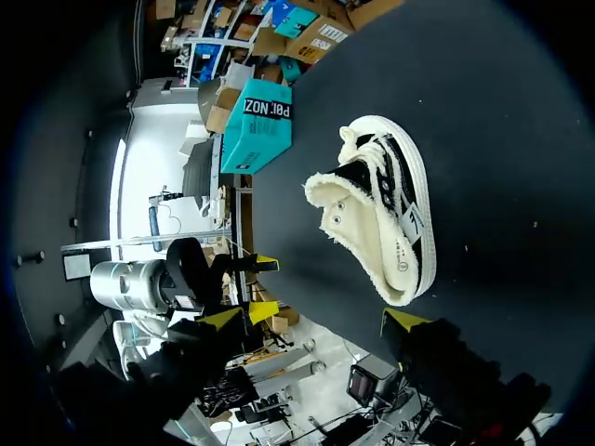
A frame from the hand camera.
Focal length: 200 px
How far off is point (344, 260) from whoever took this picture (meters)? I'd say 0.360 m.
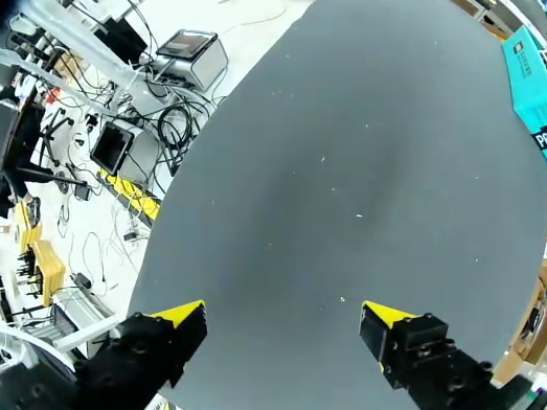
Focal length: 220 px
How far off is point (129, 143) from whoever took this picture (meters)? I'd say 0.739 m.
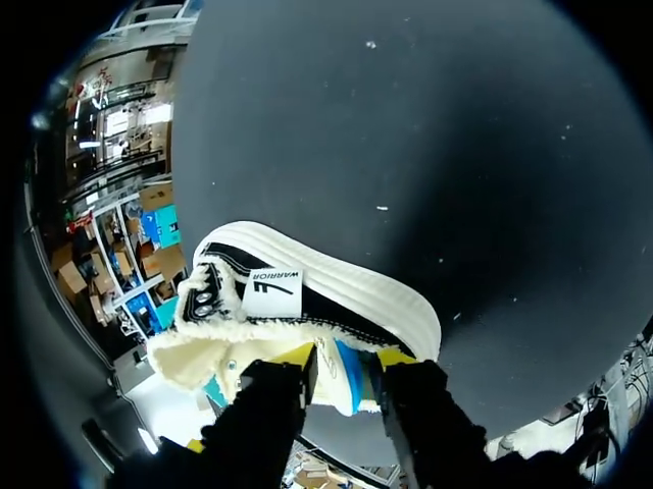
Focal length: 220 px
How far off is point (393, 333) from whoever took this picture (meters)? I'd say 0.092 m.
